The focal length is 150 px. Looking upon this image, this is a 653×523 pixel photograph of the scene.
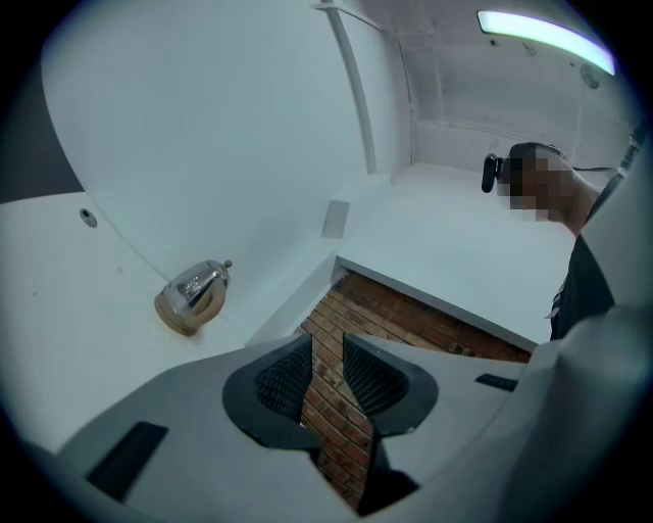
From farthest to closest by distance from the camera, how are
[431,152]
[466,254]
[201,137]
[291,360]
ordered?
[431,152] > [466,254] > [201,137] > [291,360]

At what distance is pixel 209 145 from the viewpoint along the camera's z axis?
34.9 centimetres

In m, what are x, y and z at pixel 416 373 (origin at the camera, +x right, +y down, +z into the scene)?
(0.042, 0.052, 0.054)

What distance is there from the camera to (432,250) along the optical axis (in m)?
0.64

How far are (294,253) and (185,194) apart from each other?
526mm

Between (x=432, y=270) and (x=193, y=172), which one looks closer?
(x=193, y=172)

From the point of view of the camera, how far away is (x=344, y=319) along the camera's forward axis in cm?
69.7

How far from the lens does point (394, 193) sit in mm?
1056

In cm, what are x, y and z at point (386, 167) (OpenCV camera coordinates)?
(48.0, -71.2, 104.4)

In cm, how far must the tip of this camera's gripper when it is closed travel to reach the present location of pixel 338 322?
63.7

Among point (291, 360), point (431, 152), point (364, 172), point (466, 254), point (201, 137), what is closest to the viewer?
point (291, 360)

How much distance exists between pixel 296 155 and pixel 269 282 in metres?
0.59

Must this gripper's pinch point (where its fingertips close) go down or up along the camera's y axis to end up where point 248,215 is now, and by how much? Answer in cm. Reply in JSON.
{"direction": "up", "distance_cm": 22.0}

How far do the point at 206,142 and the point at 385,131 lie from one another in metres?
1.13

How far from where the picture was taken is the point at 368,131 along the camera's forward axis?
2.601 ft

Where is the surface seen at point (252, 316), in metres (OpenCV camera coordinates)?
(-0.318, 0.254, 0.628)

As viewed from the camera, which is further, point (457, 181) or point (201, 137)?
point (457, 181)

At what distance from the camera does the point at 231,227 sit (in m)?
0.51

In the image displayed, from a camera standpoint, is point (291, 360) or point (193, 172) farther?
point (193, 172)

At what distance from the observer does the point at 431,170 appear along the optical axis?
119.9 centimetres

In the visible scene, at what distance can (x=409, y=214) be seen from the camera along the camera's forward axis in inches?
33.63

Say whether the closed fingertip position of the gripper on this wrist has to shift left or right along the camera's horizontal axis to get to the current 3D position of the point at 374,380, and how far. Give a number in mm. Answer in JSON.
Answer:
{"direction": "right", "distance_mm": 22}

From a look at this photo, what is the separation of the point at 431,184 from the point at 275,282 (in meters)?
1.34

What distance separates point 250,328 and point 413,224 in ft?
3.20

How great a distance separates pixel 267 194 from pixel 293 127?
0.31 m

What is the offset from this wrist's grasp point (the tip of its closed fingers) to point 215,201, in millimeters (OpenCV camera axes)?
(-367, -244, 325)

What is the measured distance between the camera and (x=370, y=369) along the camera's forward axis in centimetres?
7.8
